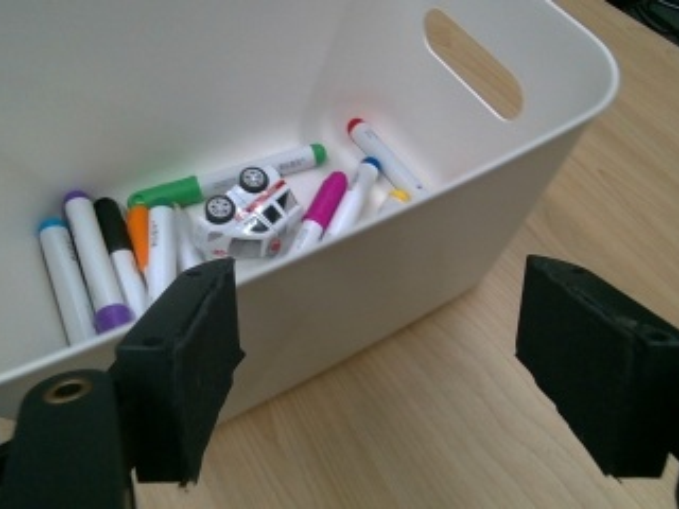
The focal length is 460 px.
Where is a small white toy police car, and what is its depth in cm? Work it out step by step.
Pixel: (253, 215)
Edges: (205, 256), (287, 189)
Size in the image = sqrt((287 - 205)^2 + (256 - 189)^2) = 106 px
Real size ≈ 6.5 cm
Distance from the camera = focal length * real size / size in the image = 460 * 6.5 / 106 = 28.2 cm
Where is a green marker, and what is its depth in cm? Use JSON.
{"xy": [185, 191], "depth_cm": 29.2}
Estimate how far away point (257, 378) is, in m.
0.198
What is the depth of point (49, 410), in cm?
6.2
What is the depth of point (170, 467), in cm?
7.1
